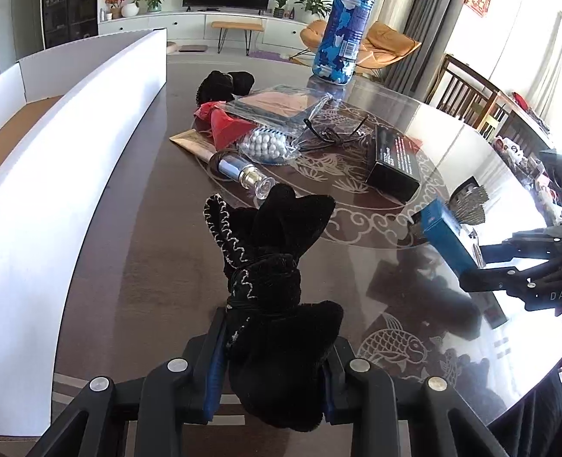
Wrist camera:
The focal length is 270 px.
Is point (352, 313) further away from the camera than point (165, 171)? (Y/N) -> N.
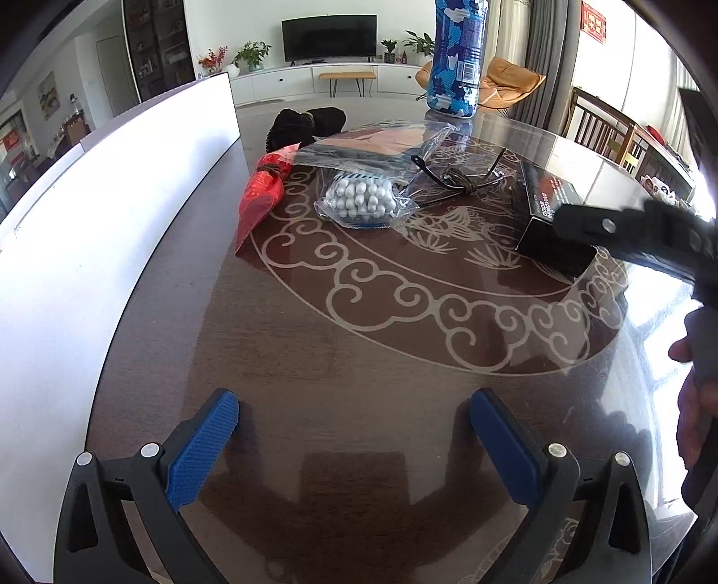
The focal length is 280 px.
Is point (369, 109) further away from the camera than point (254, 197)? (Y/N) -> Y.
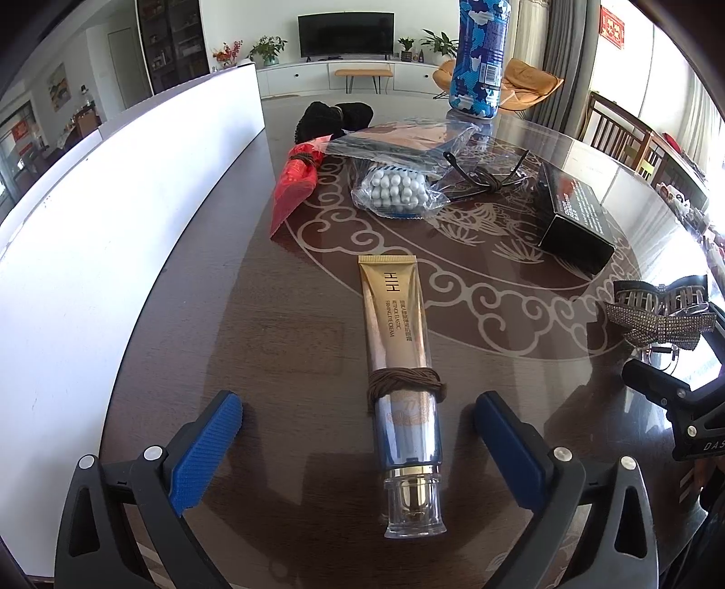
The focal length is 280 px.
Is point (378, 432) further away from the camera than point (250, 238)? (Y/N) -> N.
